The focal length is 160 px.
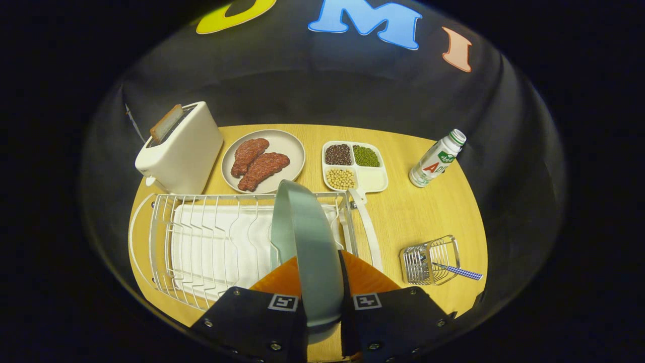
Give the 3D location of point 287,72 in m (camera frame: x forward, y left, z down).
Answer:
(0.362, 0.116, -0.391)

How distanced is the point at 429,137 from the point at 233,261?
890 mm

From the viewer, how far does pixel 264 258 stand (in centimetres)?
25.0

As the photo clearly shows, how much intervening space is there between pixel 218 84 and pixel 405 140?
664mm

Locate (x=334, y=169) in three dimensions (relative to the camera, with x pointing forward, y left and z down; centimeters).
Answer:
(36.6, -1.7, -4.9)

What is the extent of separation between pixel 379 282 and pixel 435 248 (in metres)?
0.321

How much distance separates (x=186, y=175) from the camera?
225 mm

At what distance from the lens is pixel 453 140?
25.0cm

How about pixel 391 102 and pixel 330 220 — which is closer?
pixel 330 220

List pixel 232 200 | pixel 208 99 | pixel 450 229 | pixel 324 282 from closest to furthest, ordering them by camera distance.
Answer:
pixel 324 282 < pixel 232 200 < pixel 450 229 < pixel 208 99

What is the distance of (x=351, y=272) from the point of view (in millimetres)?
98

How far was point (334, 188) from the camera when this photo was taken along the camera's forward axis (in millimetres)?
336

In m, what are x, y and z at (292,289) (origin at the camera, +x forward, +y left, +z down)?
(0.077, 0.020, 0.067)

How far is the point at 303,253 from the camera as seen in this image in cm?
8.6

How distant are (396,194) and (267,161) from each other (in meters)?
0.311

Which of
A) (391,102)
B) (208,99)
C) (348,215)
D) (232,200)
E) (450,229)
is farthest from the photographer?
(391,102)

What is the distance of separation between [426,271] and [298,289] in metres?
0.240

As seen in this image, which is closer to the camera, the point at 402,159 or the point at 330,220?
the point at 330,220

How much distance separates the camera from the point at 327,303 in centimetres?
6.7

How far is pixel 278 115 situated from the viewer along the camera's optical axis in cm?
51.0

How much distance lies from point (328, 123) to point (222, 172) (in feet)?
1.398

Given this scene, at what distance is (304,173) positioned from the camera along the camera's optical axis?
0.366 meters

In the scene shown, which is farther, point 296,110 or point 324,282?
point 296,110
